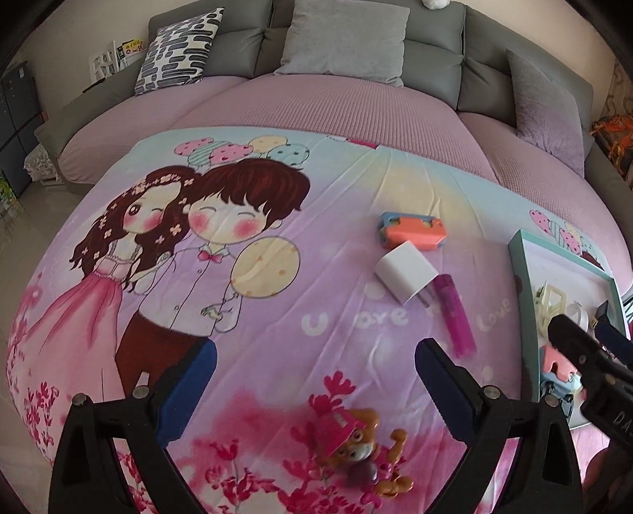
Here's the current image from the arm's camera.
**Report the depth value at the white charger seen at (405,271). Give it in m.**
0.197

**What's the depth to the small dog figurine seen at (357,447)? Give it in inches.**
4.5

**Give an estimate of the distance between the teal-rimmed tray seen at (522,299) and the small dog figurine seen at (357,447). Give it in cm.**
22.1

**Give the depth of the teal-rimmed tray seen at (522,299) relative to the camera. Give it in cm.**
19.2

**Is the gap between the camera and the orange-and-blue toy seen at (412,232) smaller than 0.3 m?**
yes

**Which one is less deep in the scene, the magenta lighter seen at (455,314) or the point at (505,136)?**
magenta lighter seen at (455,314)

